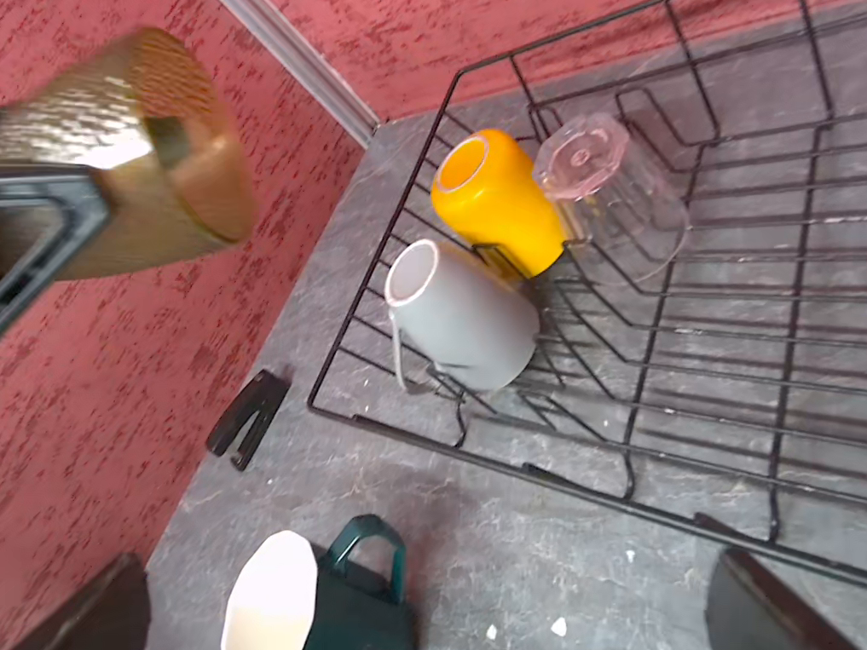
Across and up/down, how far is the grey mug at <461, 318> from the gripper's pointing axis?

2.6 centimeters right / 12.2 centimeters down.

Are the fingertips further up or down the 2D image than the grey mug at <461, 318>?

Down.

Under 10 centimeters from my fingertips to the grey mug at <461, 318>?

Nope.

